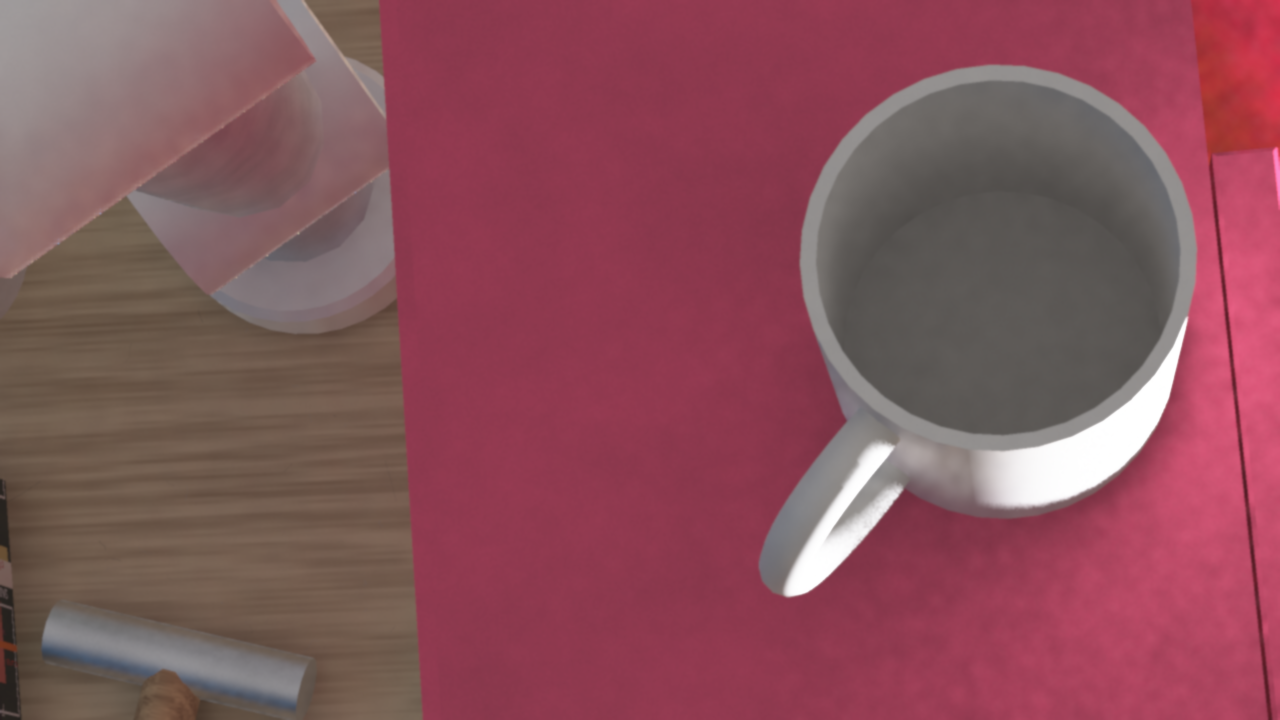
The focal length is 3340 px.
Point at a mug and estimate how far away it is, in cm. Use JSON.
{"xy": [985, 306], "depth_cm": 71.5}
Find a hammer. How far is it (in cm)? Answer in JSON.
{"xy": [178, 664], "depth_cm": 136.1}
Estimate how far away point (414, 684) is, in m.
1.376
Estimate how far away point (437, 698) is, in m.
0.719
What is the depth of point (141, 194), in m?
1.253
